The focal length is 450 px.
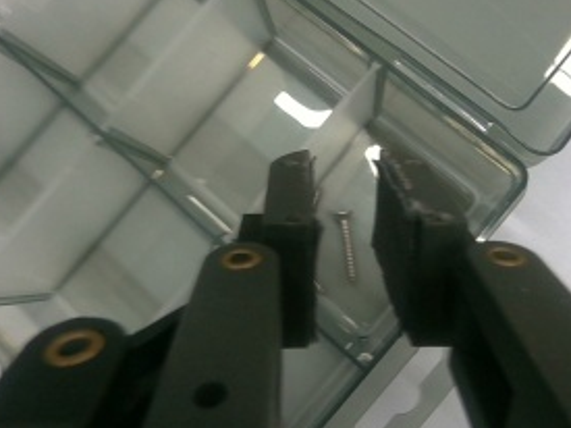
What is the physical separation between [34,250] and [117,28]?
3.44 inches

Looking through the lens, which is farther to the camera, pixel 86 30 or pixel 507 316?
pixel 86 30

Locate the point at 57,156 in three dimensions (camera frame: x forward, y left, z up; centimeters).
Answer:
(17.7, 8.7, 2.2)

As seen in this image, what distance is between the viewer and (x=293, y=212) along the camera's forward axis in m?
0.08

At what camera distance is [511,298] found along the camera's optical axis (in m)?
0.06

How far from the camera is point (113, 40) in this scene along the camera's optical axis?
0.17m

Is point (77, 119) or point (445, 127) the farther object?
point (77, 119)

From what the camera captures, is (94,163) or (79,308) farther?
(79,308)

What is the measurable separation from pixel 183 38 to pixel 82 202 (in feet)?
0.20

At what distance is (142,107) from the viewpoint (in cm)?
13.5

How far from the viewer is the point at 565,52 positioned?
0.15 m

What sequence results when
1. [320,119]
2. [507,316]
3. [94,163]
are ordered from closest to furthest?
[507,316] < [94,163] < [320,119]

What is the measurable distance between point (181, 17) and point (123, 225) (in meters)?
0.08

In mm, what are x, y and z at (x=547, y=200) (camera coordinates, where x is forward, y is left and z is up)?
(145, -88, 4)

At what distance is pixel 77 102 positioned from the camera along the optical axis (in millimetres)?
177

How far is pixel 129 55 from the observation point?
17.6cm

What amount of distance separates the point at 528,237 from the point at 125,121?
5.21 inches

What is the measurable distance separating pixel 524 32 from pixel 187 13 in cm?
12.4

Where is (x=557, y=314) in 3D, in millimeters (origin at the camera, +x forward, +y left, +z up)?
(59, -37, -14)

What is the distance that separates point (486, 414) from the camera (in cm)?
6.5

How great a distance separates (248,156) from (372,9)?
0.07 metres

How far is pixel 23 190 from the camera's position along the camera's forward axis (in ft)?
0.58

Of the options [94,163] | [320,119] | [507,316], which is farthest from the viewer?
[320,119]
